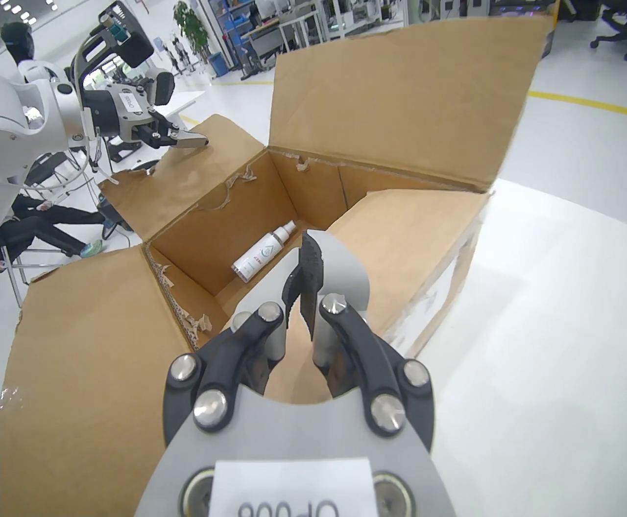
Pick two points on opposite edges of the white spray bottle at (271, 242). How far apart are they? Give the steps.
Physical size ≈ 13.8 cm
Endpoints: (238, 275), (294, 222)
Apparent size = sqrt((294 - 238)^2 + (275 - 222)^2) = 77 px
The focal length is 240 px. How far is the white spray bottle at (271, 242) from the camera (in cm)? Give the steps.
Distance = focal length * physical size / apparent size = 240 * 13.8 / 77 = 43.0 cm
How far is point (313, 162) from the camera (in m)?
0.299
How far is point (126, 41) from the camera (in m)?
0.224
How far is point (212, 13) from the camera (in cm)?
410.7
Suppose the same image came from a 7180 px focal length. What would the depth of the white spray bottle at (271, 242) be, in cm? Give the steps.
Distance = focal length * physical size / apparent size = 7180 * 13.8 / 77 = 1286.8 cm
